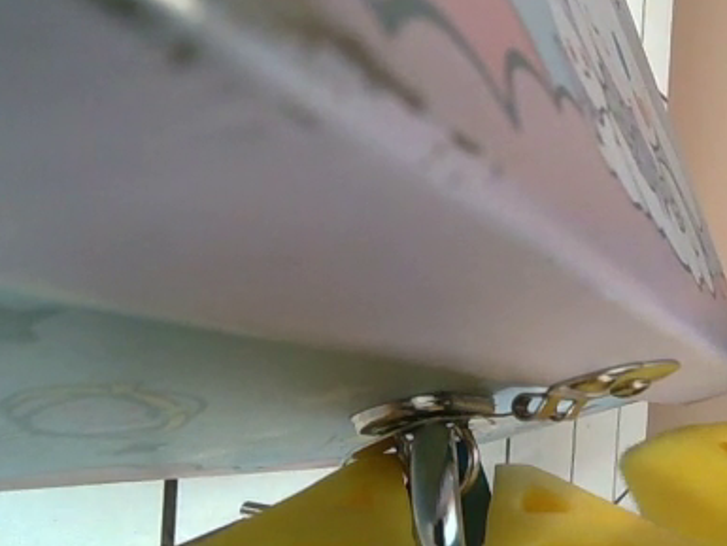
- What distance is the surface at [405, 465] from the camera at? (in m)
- 0.089 metres.
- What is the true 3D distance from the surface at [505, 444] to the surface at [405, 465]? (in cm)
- 26.3 centimetres.
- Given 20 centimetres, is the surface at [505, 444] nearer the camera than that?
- No.
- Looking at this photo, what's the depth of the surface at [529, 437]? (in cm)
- 36.5 centimetres.
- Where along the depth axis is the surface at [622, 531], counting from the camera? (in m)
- 0.072 metres.
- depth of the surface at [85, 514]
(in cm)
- 15.9 centimetres.
